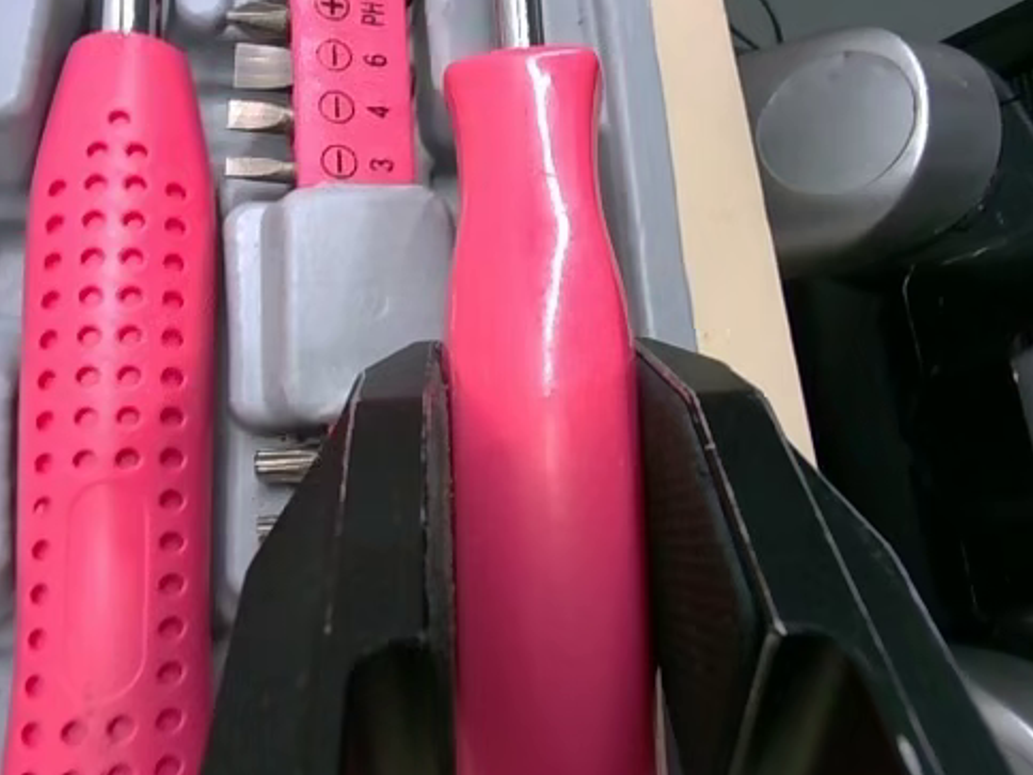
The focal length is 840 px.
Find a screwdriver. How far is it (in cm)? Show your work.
Location: (534, 342)
Endpoints: (444, 365), (634, 361)
Size in the image = √((634 − 444)² + (365 − 361)²) = 190 px
True size ≈ 2.0 cm
Distance from the camera = focal length × true size / size in the image = 840 × 2.0 / 190 = 8.8 cm
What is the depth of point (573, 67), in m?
0.100
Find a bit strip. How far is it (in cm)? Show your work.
Location: (321, 35)
Endpoints: (291, 34), (406, 30)
Size in the image = √((406 − 291)² + (34 − 30)²) = 115 px
True size ≈ 1.6 cm
Distance from the camera = focal length × true size / size in the image = 840 × 1.6 / 115 = 11.7 cm
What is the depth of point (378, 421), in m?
0.076
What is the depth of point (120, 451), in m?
0.091
